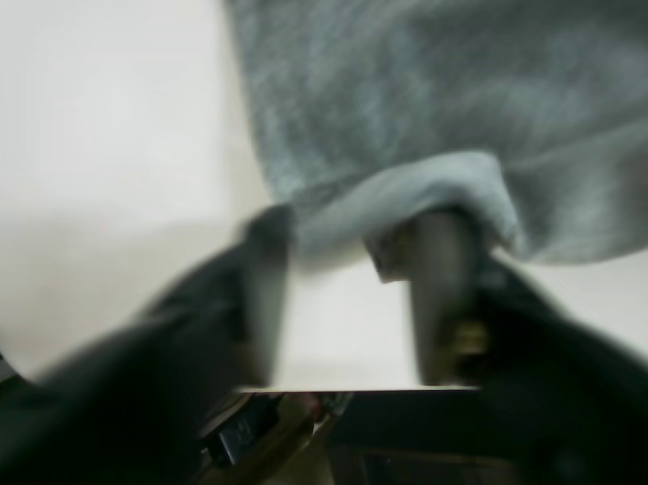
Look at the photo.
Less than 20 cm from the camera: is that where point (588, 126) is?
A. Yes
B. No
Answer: A.
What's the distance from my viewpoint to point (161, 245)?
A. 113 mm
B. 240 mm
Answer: B.
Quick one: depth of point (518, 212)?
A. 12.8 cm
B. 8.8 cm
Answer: A.
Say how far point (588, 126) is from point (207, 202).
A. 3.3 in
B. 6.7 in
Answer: B.
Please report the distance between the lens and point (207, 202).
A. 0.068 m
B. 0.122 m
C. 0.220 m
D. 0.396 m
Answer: C.
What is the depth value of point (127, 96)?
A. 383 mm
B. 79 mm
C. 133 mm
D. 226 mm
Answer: D.
